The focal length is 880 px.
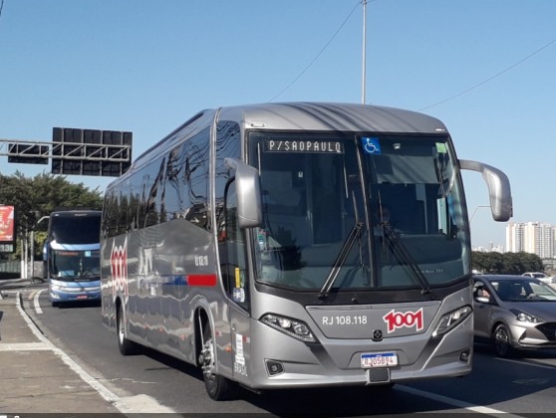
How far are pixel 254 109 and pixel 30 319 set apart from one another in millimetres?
20315

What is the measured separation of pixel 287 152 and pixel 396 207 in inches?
51.0

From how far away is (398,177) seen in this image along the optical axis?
31.2ft

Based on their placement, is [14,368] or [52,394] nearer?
[52,394]

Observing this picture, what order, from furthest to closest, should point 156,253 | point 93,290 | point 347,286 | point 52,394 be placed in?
point 93,290 > point 156,253 > point 52,394 > point 347,286

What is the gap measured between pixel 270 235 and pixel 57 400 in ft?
12.4

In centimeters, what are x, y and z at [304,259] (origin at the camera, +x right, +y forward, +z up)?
(27, 892, -51)

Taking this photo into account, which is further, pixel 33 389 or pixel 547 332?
pixel 547 332

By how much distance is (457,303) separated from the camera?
366 inches

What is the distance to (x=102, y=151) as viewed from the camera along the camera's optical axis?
47243 millimetres

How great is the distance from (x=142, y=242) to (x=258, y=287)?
253 inches

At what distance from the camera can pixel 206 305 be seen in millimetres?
10584

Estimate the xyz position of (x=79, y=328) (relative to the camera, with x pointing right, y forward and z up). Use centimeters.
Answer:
(-555, 2467, -335)

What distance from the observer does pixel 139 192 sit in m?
15.9

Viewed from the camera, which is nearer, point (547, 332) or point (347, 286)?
point (347, 286)

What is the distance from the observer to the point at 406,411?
9971 mm

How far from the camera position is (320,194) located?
9230 millimetres

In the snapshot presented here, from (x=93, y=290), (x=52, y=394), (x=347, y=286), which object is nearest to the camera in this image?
(x=347, y=286)

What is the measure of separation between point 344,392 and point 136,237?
5.73 m

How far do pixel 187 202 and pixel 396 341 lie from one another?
394 cm

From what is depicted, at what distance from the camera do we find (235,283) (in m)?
9.41

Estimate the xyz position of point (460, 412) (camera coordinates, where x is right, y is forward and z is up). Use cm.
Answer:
(205, 986, -228)

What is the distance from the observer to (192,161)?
11642mm
